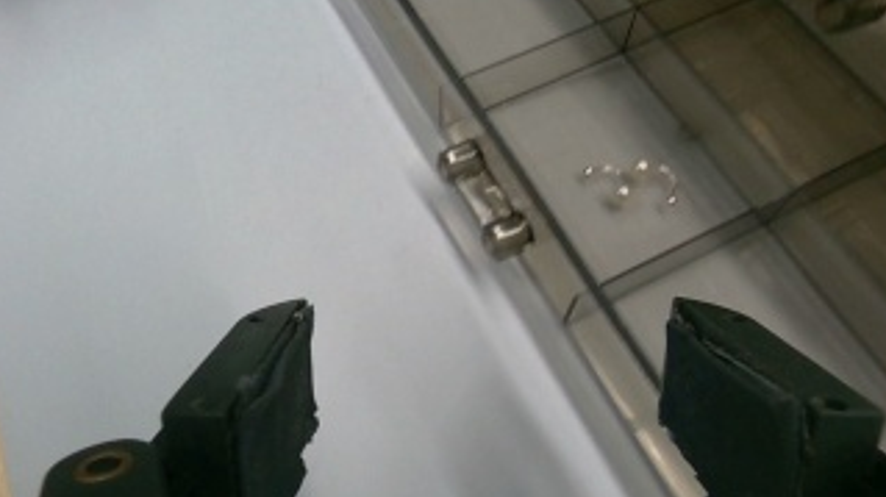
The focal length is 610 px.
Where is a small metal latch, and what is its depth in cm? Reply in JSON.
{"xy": [506, 231], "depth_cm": 14.9}
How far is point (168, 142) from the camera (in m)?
0.183
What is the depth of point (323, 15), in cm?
20.4
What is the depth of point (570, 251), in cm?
13.6
